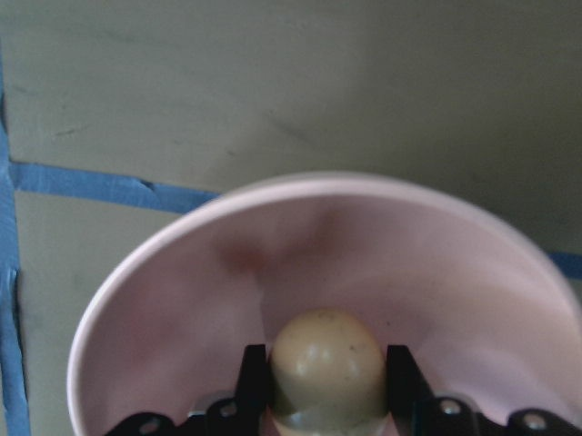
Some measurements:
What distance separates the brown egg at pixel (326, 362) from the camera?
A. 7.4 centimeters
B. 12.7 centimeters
B
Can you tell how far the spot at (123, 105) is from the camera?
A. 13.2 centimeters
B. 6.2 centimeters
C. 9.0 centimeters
A
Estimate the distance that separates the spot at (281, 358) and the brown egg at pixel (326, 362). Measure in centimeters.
1.5 centimeters
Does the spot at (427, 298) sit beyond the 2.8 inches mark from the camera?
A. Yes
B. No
A
